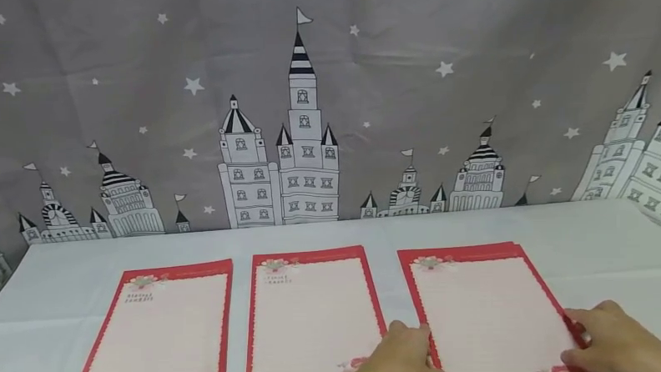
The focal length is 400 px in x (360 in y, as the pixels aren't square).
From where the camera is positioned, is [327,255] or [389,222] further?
[389,222]

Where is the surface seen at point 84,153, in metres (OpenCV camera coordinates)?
(-0.362, -0.054, 0.560)

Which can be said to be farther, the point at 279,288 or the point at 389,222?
the point at 389,222

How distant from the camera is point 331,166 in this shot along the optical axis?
0.635 m

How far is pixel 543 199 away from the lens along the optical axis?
2.341 ft

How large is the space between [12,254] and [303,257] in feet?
1.578

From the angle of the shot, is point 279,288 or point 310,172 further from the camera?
point 310,172

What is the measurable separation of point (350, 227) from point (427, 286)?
0.553 feet

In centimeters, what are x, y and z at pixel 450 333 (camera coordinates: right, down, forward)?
(14.3, 19.7, 49.3)

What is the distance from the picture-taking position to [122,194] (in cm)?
61.6

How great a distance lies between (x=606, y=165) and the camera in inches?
27.54

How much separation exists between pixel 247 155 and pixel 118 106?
0.644 feet

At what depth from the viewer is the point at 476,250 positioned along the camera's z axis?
2.031 ft

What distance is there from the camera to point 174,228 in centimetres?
67.3

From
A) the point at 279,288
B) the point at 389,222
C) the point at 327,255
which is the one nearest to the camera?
the point at 279,288

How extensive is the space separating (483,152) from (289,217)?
12.90 inches

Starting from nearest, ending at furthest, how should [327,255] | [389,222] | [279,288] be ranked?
[279,288] → [327,255] → [389,222]

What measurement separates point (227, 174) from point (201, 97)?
13.5cm

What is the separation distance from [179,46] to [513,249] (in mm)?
562

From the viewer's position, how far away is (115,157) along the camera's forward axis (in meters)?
0.578

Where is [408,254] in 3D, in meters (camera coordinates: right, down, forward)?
(0.115, 0.115, 0.613)

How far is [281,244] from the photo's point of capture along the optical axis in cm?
63.0

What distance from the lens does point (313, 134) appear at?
1.996 feet
